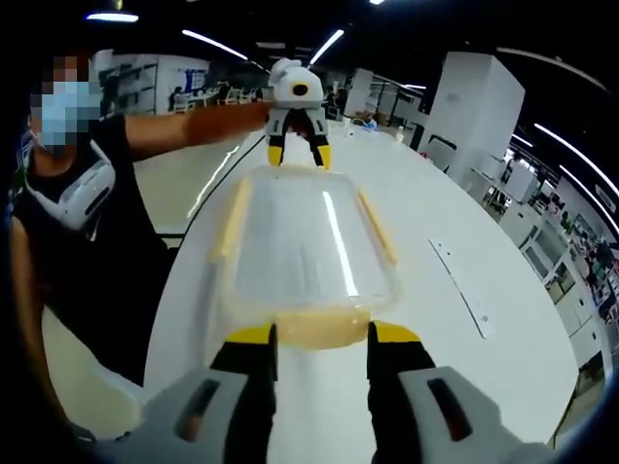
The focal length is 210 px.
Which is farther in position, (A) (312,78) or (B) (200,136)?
(B) (200,136)

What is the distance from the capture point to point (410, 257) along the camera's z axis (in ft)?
1.35

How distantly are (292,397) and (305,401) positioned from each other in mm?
16

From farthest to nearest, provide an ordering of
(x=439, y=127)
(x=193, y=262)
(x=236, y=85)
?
(x=236, y=85)
(x=439, y=127)
(x=193, y=262)

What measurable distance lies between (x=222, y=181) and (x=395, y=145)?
1328 mm

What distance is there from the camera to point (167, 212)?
1.66 meters

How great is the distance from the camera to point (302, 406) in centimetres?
17.7

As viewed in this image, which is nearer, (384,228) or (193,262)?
(193,262)

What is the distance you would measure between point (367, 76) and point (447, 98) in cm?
428.6

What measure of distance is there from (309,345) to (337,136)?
4.169 ft

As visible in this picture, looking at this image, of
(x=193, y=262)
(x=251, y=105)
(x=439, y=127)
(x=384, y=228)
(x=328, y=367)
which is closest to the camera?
(x=328, y=367)

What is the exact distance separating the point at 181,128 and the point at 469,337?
748mm

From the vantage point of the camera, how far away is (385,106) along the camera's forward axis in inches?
221.36

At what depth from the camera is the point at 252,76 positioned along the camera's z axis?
189.87 inches

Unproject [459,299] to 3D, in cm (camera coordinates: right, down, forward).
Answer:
(31.5, 14.2, 33.1)

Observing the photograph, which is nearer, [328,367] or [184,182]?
[328,367]

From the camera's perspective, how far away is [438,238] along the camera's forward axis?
48.7cm

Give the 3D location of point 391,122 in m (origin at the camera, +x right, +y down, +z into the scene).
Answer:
(2.665, -3.660, 5.693)

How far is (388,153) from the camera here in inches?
43.10

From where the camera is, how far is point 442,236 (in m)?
0.50

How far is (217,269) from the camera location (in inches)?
12.48

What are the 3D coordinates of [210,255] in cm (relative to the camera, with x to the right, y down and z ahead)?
(-17.8, 4.1, 33.7)

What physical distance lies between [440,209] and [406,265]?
39.4 centimetres
